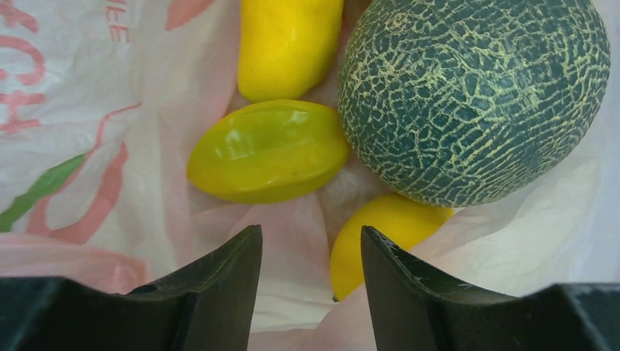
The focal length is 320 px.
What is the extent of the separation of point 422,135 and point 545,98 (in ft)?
0.14

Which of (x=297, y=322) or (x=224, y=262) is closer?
(x=224, y=262)

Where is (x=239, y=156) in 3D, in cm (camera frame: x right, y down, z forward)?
(-4.2, -1.3, 17.5)

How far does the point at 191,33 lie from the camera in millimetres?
214

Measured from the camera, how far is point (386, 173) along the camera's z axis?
154 millimetres

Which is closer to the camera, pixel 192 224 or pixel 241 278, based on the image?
pixel 241 278

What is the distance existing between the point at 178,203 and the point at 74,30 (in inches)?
5.30

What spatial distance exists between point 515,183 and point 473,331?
0.11 meters

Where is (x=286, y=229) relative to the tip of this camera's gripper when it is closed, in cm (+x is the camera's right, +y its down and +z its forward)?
(-1.9, 0.9, 7.7)

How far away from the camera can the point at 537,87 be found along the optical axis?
0.367ft

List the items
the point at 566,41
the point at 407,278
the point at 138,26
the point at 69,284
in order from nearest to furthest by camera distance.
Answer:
the point at 69,284 < the point at 407,278 < the point at 566,41 < the point at 138,26

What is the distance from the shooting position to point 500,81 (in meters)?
0.11

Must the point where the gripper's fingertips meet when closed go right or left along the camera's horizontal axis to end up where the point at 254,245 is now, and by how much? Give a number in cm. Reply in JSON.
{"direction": "left", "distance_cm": 2.3}

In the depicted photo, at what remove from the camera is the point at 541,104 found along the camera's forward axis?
0.11m

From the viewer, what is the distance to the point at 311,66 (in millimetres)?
186

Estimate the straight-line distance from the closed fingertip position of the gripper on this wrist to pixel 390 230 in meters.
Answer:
0.05

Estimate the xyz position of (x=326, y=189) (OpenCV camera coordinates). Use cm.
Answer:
(0.7, 0.6, 22.0)

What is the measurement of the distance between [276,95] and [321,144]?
42 mm

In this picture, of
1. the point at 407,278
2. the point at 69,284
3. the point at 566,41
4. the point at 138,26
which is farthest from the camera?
the point at 138,26

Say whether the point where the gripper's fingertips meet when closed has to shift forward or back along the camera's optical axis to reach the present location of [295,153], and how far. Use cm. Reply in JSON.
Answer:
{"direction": "forward", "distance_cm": 2.7}

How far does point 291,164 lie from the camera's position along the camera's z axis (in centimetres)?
17.6

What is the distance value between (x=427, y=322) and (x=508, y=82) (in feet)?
0.30

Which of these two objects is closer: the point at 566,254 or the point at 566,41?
the point at 566,41

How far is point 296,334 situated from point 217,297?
175 millimetres

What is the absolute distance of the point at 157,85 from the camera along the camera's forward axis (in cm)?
21.7

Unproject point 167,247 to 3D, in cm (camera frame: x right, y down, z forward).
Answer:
(-10.8, 4.9, 23.1)

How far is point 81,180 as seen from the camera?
8.75 inches
